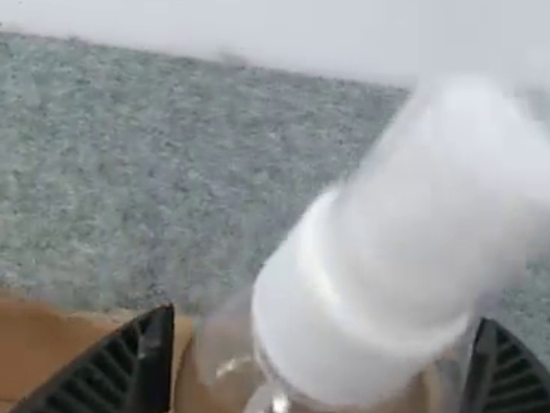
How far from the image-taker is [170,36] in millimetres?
377

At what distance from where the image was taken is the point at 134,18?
14.62 inches

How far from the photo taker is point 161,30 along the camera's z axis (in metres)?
0.375

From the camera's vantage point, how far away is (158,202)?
1.061 feet

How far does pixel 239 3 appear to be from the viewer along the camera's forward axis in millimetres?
364
